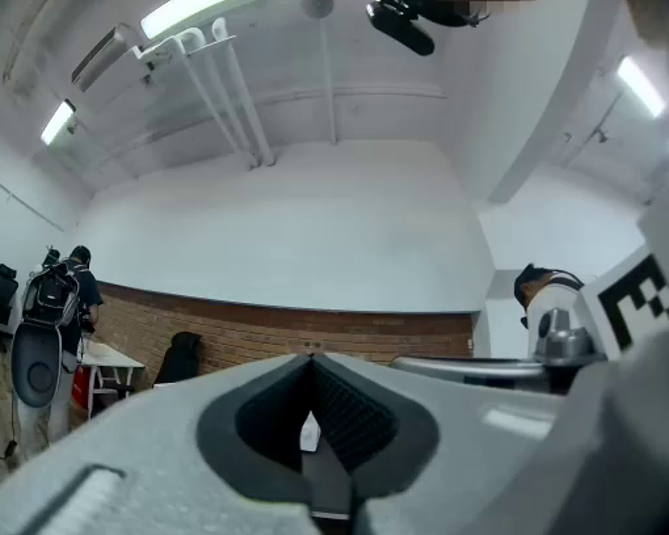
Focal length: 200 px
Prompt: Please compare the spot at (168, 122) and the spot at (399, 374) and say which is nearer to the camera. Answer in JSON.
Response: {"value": "spot at (399, 374)"}

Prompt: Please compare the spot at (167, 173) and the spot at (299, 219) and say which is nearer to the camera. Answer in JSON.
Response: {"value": "spot at (299, 219)"}

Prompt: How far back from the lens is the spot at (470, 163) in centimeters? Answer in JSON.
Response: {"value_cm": 132}

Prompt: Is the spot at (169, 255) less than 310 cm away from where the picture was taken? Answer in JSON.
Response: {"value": true}

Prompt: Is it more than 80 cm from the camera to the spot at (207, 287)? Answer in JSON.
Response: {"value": true}

